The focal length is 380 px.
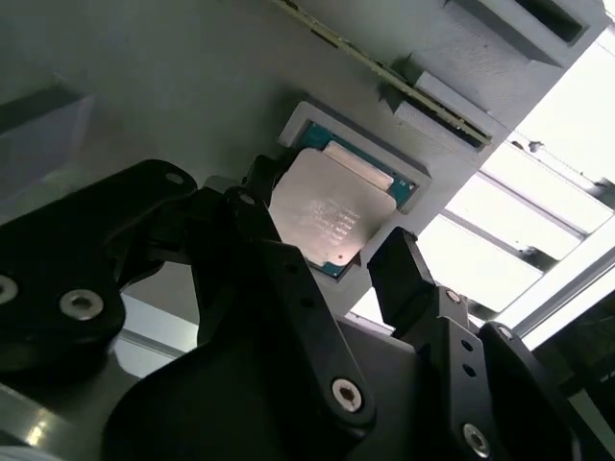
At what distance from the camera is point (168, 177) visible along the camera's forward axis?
4.01 inches

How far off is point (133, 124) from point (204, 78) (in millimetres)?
35

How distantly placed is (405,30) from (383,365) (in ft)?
0.349

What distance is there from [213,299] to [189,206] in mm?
26

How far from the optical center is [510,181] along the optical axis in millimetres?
160

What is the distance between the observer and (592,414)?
1.414 metres

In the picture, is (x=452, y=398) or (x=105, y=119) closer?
(x=452, y=398)

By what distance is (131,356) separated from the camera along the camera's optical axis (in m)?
0.230

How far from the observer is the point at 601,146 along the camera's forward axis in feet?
0.496

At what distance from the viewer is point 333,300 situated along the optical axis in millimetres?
190

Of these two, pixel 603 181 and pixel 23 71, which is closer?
pixel 23 71

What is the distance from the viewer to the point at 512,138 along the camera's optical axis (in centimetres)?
15.1

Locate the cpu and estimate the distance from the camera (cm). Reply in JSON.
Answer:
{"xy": [332, 206], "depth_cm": 14.6}

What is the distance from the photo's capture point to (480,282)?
7.43 inches

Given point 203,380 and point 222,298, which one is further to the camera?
point 222,298

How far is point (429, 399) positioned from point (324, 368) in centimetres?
2.7

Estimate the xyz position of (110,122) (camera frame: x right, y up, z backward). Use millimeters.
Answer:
(-76, 41, -147)

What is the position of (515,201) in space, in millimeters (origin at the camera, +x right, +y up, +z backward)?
(92, 12, -166)
